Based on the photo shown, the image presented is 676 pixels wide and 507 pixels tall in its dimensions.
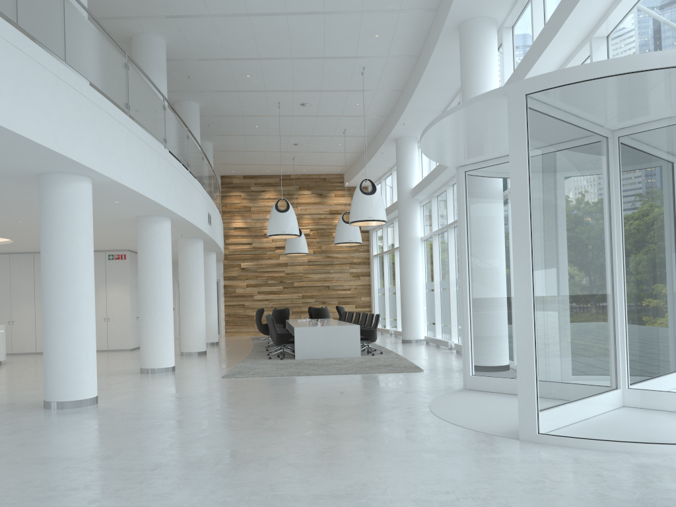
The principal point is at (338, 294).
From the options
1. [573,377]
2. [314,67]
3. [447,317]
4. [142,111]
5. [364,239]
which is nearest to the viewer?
[573,377]

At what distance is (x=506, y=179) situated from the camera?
7704 mm

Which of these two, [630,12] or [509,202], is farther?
[509,202]

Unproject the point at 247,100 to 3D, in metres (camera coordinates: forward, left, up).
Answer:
(15.47, 2.38, 5.13)

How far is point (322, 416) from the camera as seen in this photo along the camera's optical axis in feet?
21.7

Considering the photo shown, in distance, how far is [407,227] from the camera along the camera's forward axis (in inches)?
685

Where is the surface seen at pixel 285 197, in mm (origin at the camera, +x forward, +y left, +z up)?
(24507, 2197, 4061)

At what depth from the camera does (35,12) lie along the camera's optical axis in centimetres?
643

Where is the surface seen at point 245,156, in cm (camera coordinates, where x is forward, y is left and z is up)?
(2138, 336, 501)

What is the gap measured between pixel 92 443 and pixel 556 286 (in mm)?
4511

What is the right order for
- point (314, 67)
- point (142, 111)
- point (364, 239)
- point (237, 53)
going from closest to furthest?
point (142, 111), point (237, 53), point (314, 67), point (364, 239)

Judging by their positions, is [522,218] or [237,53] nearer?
[522,218]

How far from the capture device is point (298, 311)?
24463mm

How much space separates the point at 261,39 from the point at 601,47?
738cm

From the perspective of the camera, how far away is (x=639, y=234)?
4687 mm

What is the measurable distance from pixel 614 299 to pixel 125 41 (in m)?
11.0

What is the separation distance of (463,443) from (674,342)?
1.89 m

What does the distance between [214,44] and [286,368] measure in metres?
6.83

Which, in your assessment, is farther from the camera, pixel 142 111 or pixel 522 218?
pixel 142 111

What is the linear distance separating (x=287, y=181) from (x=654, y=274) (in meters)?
21.0

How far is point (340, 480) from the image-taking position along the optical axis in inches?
166

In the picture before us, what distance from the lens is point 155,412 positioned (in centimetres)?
715

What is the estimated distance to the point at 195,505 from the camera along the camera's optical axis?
3775 mm
